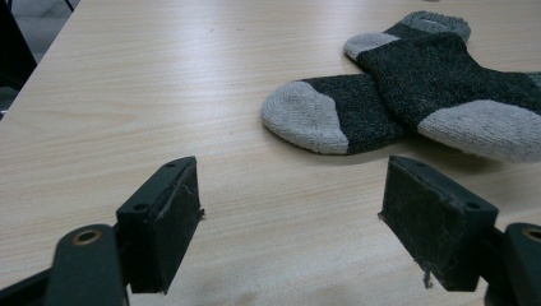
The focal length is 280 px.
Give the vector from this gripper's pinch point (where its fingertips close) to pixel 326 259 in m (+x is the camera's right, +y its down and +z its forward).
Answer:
(0.017, 0.043, 0.019)

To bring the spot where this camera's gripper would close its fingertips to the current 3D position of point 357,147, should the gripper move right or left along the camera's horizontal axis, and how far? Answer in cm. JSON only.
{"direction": "right", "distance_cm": 4.8}

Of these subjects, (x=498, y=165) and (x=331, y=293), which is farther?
(x=498, y=165)

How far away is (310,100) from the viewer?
7.97 inches

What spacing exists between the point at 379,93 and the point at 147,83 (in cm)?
18.8

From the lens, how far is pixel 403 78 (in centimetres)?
22.2

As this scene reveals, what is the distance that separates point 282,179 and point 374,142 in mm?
70

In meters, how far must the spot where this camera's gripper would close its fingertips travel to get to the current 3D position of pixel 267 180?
0.05

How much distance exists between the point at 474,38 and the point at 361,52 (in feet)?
0.78

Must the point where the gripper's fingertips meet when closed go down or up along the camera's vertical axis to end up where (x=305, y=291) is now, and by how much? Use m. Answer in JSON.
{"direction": "down", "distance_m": 0.053}

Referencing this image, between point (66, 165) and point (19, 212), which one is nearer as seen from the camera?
point (19, 212)

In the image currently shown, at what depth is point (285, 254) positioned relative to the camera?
13.2 cm

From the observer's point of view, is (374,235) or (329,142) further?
(329,142)

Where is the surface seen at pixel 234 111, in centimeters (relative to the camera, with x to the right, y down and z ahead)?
(-2.8, -3.1, 20.9)

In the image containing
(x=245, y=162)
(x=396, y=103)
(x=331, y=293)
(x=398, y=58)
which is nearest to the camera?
(x=331, y=293)

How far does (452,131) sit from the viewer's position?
0.560ft

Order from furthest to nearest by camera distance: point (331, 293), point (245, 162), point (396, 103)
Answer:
point (396, 103) → point (245, 162) → point (331, 293)

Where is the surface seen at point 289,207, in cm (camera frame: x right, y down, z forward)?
(1.0, 3.0, 15.2)

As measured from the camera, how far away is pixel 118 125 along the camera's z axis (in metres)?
0.19

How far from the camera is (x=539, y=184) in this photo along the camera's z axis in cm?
18.3

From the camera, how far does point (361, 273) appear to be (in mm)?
129

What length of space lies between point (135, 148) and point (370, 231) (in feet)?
0.48

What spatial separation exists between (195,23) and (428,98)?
26.2cm

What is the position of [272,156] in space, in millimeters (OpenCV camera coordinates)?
(1, 2, 179)

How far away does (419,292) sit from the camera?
0.12m

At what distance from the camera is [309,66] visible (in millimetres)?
275

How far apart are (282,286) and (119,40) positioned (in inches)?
11.01
